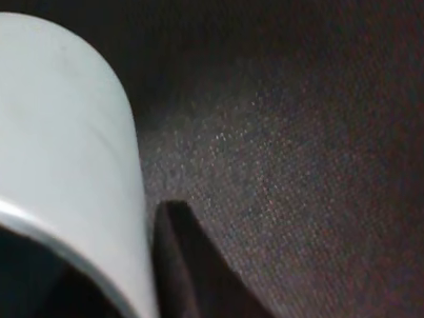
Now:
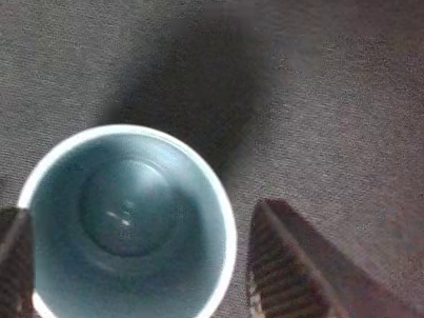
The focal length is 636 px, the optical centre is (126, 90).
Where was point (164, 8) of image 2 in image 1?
out of view
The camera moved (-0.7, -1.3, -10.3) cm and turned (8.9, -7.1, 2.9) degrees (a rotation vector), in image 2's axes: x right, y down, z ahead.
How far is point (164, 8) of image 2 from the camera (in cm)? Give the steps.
Match in image 1: out of view, so can't triangulate
Estimated depth ~ 30.4 cm
